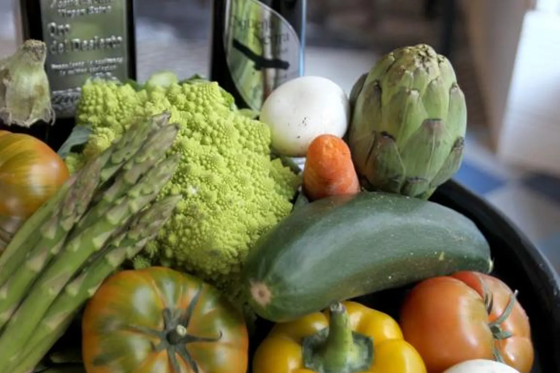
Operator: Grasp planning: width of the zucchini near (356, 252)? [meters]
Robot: 0.062 m
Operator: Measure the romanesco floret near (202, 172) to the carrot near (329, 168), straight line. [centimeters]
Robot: 8.0 cm
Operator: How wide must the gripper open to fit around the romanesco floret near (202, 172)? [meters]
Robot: 0.145 m
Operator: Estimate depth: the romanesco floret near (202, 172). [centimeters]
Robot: 79.2 cm
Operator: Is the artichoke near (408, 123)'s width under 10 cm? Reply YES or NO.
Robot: YES
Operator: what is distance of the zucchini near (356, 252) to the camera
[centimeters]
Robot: 75.9 cm
